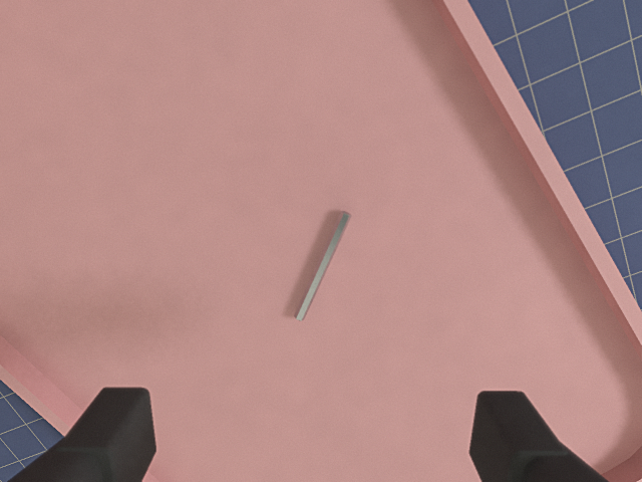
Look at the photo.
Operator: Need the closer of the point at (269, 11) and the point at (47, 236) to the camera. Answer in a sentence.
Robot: Out of the point at (269, 11) and the point at (47, 236), closest to the camera is the point at (269, 11).
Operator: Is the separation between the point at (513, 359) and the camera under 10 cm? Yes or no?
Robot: No.
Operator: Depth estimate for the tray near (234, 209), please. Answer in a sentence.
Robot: The distance between the lens and the tray near (234, 209) is 15.0 cm.
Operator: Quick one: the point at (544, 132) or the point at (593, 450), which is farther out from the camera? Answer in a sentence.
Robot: Between the point at (593, 450) and the point at (544, 132), the one lying at greater depth is the point at (593, 450).
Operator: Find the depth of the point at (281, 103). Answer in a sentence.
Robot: Along the camera's viewing axis, the point at (281, 103) is 13.8 cm out.
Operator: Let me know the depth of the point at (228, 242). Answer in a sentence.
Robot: Seen from the camera, the point at (228, 242) lies at a depth of 15.4 cm.
